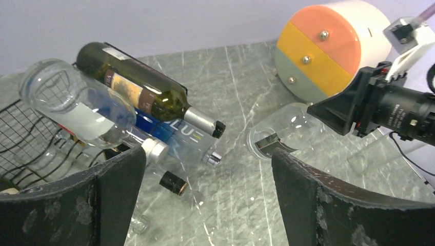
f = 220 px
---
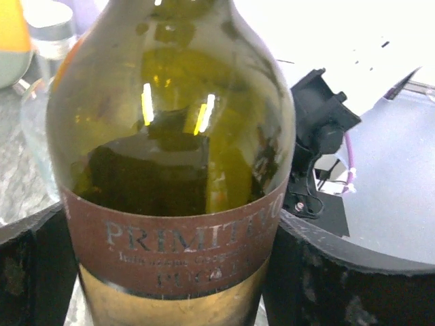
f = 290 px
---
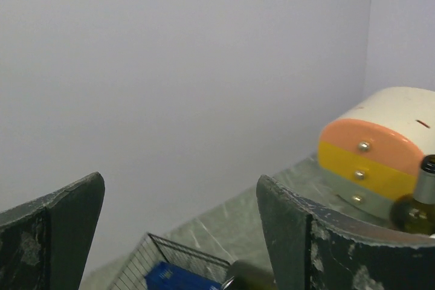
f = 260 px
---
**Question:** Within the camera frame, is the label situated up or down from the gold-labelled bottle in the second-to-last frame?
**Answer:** down

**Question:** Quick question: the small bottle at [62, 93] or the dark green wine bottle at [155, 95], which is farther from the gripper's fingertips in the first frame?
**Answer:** the small bottle

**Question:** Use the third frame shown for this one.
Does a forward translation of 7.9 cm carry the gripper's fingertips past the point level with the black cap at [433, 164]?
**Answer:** no

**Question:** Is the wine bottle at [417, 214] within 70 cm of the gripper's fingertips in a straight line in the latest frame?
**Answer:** yes

